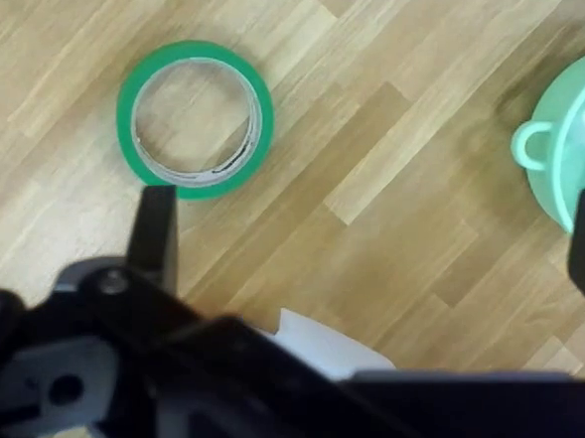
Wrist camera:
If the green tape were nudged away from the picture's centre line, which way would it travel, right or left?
left
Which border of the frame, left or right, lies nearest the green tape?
left
